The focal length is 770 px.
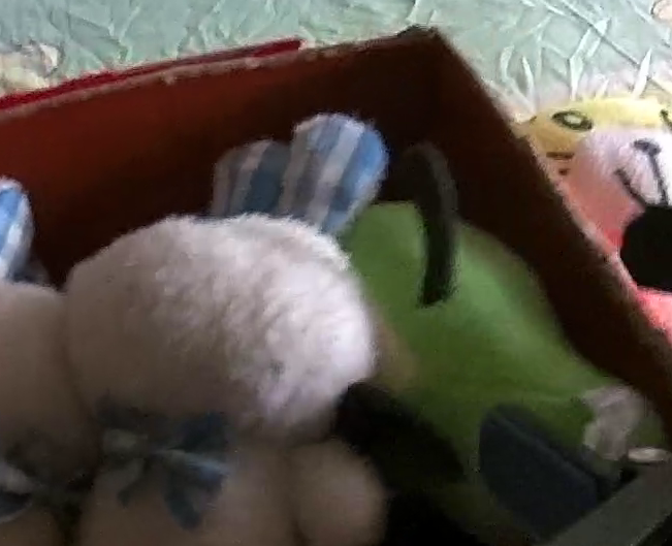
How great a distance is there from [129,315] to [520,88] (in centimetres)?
35.3

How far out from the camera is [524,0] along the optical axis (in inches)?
20.95

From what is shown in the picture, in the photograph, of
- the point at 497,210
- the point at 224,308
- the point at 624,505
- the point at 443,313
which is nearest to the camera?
the point at 624,505

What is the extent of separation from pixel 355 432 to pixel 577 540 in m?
0.102

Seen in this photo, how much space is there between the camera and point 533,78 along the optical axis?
46.5cm

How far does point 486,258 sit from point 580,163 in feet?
0.362

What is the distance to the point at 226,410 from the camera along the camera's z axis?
0.559 feet

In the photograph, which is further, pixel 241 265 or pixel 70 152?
pixel 70 152

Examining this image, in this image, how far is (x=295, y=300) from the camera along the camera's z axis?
17.3 cm

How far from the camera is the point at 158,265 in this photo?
0.569ft

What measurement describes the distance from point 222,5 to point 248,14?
0.025 m

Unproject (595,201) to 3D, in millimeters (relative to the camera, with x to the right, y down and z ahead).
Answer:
(102, -26, 288)

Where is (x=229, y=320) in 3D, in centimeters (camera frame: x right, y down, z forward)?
(-2.3, 1.0, 16.7)

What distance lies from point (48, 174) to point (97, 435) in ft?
0.380

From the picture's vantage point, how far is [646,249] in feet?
0.489

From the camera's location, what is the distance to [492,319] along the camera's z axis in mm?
188

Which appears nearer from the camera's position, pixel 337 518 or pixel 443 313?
pixel 337 518

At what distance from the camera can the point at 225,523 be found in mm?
166

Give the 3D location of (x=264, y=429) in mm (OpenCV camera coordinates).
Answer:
(-16, 36, 173)

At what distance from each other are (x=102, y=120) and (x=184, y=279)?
10.7 cm

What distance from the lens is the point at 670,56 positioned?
486 millimetres

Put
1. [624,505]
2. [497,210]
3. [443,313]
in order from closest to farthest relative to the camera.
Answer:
1. [624,505]
2. [443,313]
3. [497,210]

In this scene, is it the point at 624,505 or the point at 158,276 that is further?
the point at 158,276
